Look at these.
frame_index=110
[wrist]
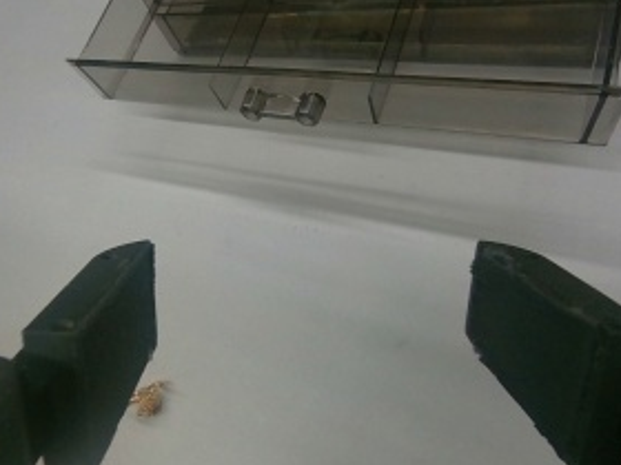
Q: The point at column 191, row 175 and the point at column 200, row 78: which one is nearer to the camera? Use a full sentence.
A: The nearer to the camera, of the point at column 191, row 175 and the point at column 200, row 78, is the point at column 200, row 78.
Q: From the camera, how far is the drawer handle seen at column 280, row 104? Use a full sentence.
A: From the viewpoint of this photo, the drawer handle seen at column 280, row 104 is 195 mm away.
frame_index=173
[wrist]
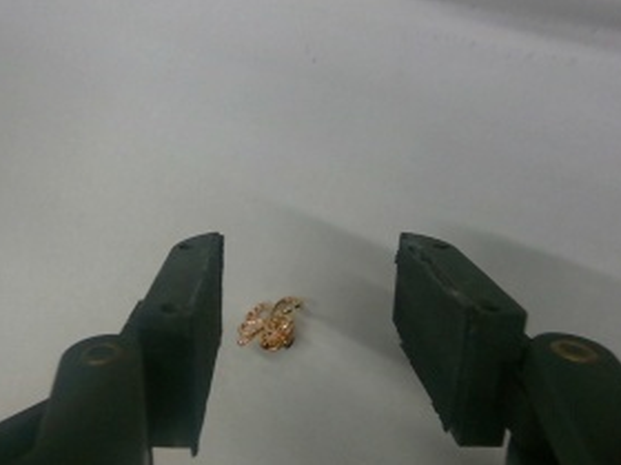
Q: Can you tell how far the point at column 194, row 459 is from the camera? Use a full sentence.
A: The camera is separated from the point at column 194, row 459 by 137 mm.
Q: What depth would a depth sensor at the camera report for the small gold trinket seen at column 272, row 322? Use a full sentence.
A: The range from the camera to the small gold trinket seen at column 272, row 322 is 137 mm.
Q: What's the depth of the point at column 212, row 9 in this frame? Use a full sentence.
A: The depth of the point at column 212, row 9 is 165 mm.
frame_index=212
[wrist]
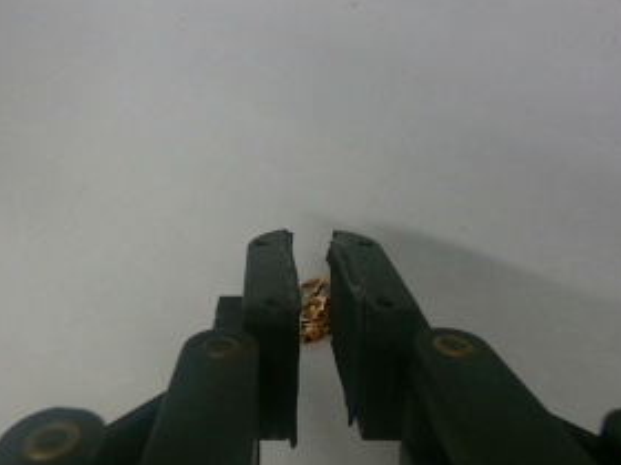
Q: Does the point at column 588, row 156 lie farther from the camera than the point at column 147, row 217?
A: nope
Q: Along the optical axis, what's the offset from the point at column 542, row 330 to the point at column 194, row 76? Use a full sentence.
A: Relative to the point at column 542, row 330, the point at column 194, row 76 is further back by 29 mm.
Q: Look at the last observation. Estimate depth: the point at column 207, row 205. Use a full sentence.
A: Measured from the camera, the point at column 207, row 205 is 133 mm away.
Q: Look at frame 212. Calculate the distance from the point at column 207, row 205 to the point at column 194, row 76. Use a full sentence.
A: The straight-line distance between the point at column 207, row 205 and the point at column 194, row 76 is 38 mm.
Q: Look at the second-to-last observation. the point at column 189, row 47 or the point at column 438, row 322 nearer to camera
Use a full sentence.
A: Looking at the point at column 189, row 47 and the point at column 438, row 322, what sits nearer the lens is the point at column 438, row 322.
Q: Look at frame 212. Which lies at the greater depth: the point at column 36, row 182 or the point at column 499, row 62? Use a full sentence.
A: Measured from the camera, the farther of the point at column 36, row 182 and the point at column 499, row 62 is the point at column 36, row 182.
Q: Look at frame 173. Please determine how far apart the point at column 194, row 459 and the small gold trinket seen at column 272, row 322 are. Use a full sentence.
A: The distance of the point at column 194, row 459 from the small gold trinket seen at column 272, row 322 is about 47 mm.
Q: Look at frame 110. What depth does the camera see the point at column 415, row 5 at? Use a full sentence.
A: The point at column 415, row 5 appears at a camera distance of 217 mm.
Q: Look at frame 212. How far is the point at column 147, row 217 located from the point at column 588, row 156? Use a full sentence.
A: The direct distance between the point at column 147, row 217 and the point at column 588, row 156 works out to 112 mm.
